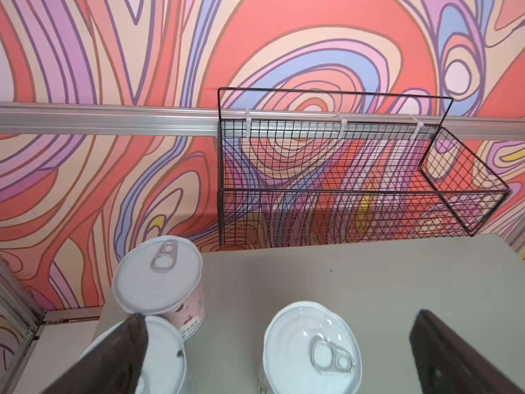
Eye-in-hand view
The Euclidean distance from the gripper fingertips to the can near (310, 375) is 13.1 cm.
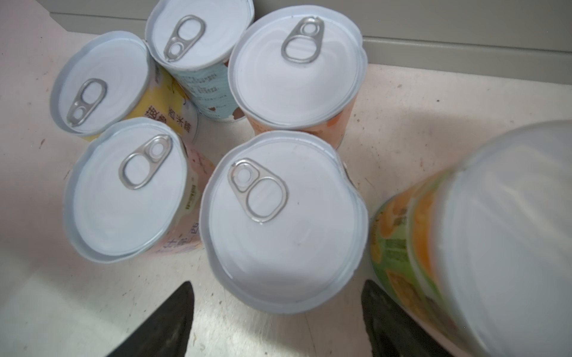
The Euclidean distance from the gripper fingertips to the pull-tab can near (140, 176) is 8.9 cm.
